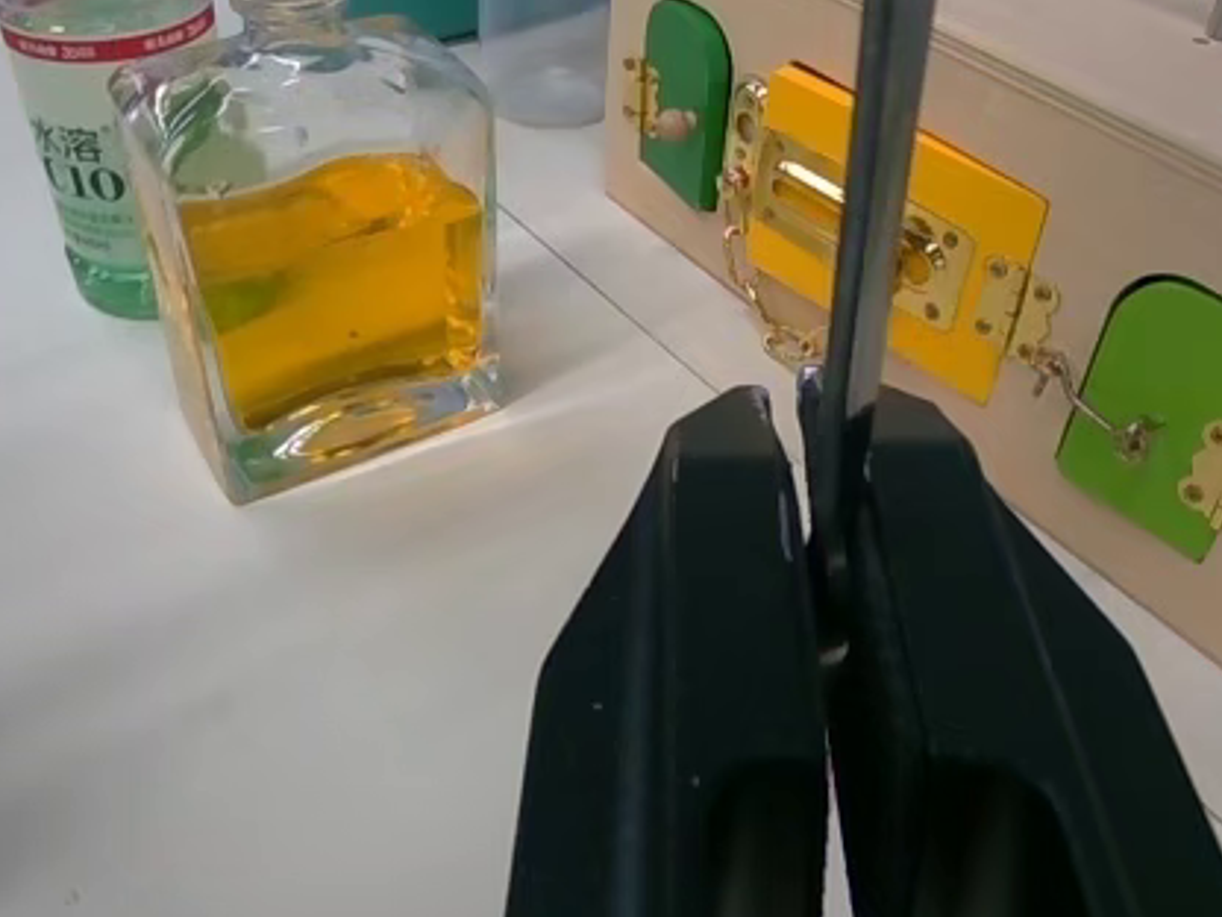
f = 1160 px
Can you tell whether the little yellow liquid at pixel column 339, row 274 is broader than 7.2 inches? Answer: nope
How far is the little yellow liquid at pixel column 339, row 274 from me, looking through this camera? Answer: around 12.2 inches
